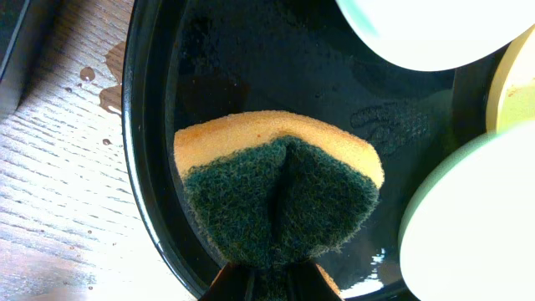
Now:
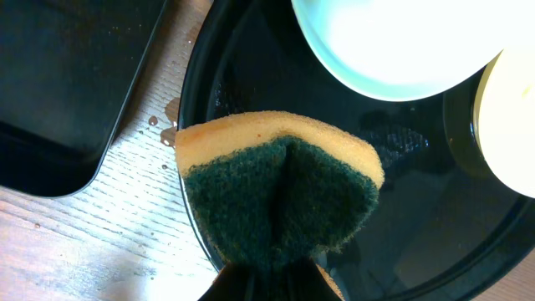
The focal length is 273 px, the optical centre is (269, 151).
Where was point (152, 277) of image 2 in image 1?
[91, 286]
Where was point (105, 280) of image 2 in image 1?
[20, 294]
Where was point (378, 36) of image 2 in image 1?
out of view
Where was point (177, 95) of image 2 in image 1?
[124, 39]
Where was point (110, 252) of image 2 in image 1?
[26, 257]
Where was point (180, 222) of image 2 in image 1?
[130, 217]
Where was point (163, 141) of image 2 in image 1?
[104, 106]
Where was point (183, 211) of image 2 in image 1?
[132, 202]
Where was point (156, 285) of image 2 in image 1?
[98, 296]
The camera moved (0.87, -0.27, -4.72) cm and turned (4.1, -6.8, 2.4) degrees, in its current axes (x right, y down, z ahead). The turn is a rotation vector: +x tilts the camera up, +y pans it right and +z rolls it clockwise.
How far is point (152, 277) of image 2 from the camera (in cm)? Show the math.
Match in image 1: (91, 286)
Lens distortion: small
Corrected for the turn = (91, 286) rotated by (-4.1, 6.8, -2.4) degrees = (134, 308)
Disparity in y = 308 - 277 = 31 px
Pixels from centre = 308 - 151 = 157 px
Depth = (focal length × move down - pixels from centre × move ahead) / disparity = (273 × (-0.27) - 157 × (-4.72)) / 31 = (-73.71 - (-741.04)) / 31 = 667.33 / 31 = 21.5 cm
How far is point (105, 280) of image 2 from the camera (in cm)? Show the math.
Match in image 1: (20, 294)
Lens distortion: small
Corrected for the turn = (20, 294) rotated by (-4.1, 6.8, -2.4) degrees = (72, 314)
Disparity in y = 314 - 280 = 34 px
Pixels from centre = 314 - 151 = 163 px
Depth = (focal length × move down - pixels from centre × move ahead) / disparity = (273 × (-0.27) - 163 × (-4.72)) / 34 = (-73.71 - (-769.36)) / 34 = 695.65 / 34 = 20.5 cm
